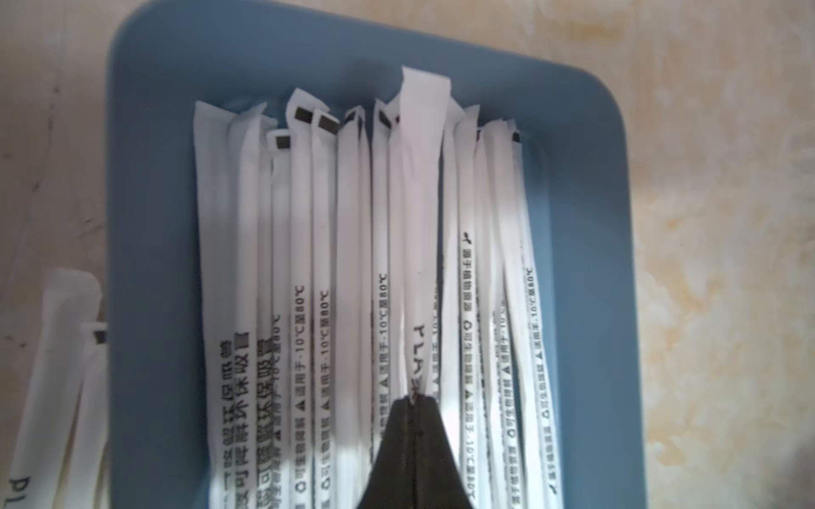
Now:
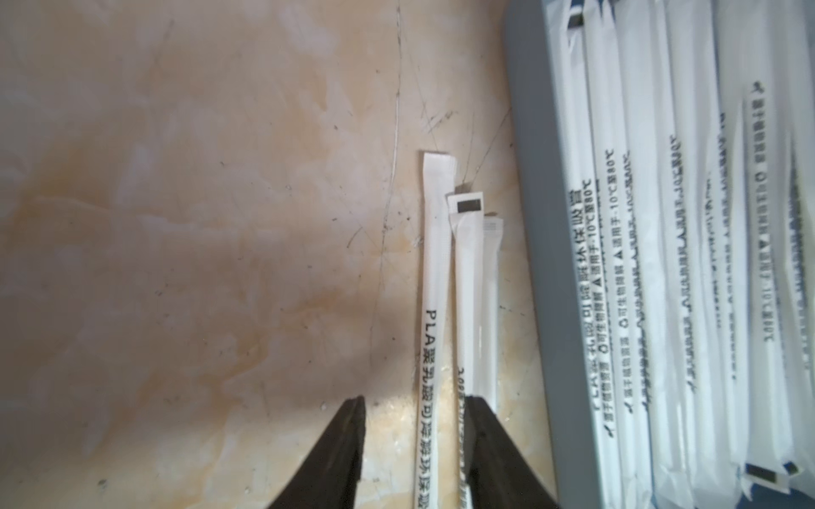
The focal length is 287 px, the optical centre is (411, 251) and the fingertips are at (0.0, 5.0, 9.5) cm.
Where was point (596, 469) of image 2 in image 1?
out of view
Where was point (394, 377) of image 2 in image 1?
out of view
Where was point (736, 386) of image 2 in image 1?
out of view
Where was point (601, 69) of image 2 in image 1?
[300, 197]
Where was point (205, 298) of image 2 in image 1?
out of view
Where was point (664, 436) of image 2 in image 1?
out of view
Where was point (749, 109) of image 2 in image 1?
[461, 255]
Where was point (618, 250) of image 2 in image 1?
[300, 399]
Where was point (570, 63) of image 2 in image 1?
[264, 185]
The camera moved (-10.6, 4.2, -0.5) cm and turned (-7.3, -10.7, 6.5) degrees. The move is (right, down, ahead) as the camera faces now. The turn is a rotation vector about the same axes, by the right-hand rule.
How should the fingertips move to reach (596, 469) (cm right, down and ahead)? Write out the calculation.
Same point in image 1: out of view, so can't triangulate
Depth by eye ≈ 9.9 cm
Right of the camera ≈ 6.4 cm
Down from the camera ≈ 7.0 cm
From the fingertips = (right, down, depth) - fingertips = (6.4, 7.0, 9.9) - (0.0, 5.0, 9.5) = (6.4, 2.0, 0.4) cm
Would closing now pinch that exact spot? no
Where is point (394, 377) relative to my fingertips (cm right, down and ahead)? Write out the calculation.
Same point in image 1: out of view, so can't triangulate
Depth by eye ≈ 12.7 cm
Right of the camera ≈ -0.7 cm
Down from the camera ≈ 5.2 cm
From the fingertips = (right, down, depth) - fingertips = (-0.7, 5.2, 12.7) - (0.0, 5.0, 9.5) = (-0.7, 0.2, 3.2) cm
Would closing now pinch that exact spot? no
